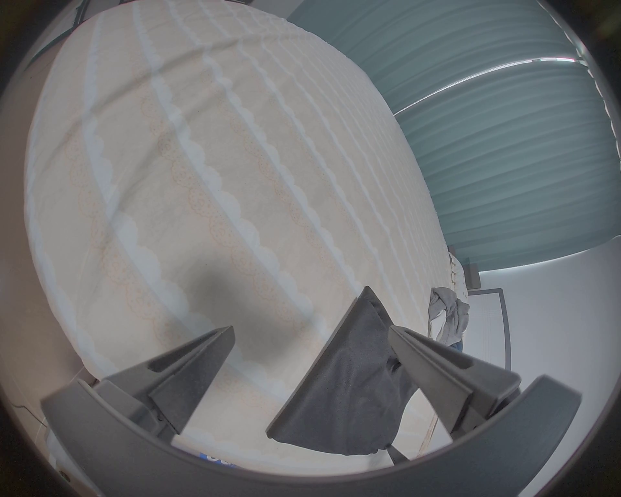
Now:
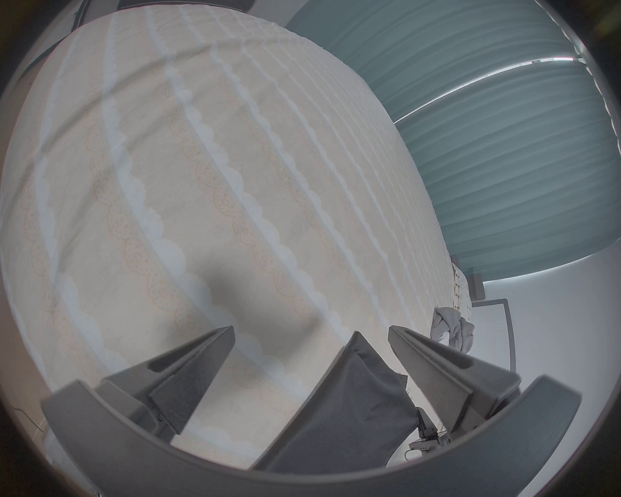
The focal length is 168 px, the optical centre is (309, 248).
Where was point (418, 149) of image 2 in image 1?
[417, 141]
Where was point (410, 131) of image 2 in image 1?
[410, 124]
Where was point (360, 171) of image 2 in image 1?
[365, 156]
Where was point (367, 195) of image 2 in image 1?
[372, 177]
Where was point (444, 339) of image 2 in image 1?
[441, 318]
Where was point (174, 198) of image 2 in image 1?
[228, 162]
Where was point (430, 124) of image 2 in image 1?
[429, 117]
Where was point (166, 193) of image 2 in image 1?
[222, 157]
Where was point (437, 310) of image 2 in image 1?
[433, 289]
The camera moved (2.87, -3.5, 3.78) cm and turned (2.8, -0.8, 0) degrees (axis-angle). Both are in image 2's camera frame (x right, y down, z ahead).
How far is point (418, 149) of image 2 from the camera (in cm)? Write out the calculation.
Same point in image 1: (417, 141)
Lens distortion: too large to triangulate
Depth by eye ≈ 108.8 cm
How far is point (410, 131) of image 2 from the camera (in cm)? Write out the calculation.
Same point in image 1: (410, 124)
Lens distortion: too large to triangulate
Depth by eye ≈ 104.5 cm
